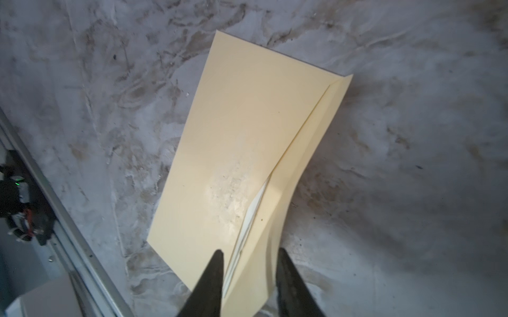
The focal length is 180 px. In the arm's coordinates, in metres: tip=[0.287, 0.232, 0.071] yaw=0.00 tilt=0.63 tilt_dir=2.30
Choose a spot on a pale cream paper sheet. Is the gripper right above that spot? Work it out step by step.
Pale cream paper sheet: at (254, 206)
Going straight down, the gripper lands at: (274, 226)
Gap right in the image ≈ -0.017 m
Gap up in the image ≈ 0.012 m
Image right, in the arm's axes = (cos(yaw), sin(yaw)) = (cos(0.00), sin(0.00)) = (1.000, 0.000)
Image up, in the arm's axes = (-sin(yaw), cos(yaw)) = (0.000, 1.000)
Move = gap right × image right + gap up × image up = -0.017 × (1.000, 0.000) + 0.012 × (0.000, 1.000) = (-0.017, 0.012) m
Target = tip + move = (0.287, 0.232) + (-0.017, 0.012) = (0.270, 0.244) m
Length of the move = √((-0.017)² + 0.012²) = 0.021 m
Lined up (within 0.02 m)? 0.021 ≥ 0.02, so no
